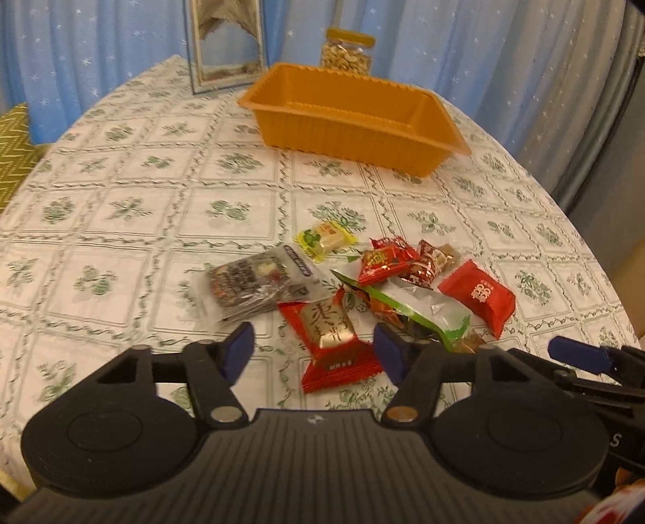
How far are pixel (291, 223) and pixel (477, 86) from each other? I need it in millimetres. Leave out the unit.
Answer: 968
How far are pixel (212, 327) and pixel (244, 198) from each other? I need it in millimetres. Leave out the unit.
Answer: 138
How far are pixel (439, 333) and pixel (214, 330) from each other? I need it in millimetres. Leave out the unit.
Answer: 149
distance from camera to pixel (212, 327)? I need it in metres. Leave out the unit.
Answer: 0.187
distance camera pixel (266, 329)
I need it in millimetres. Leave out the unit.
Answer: 193
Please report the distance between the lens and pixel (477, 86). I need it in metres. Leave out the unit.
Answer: 0.806
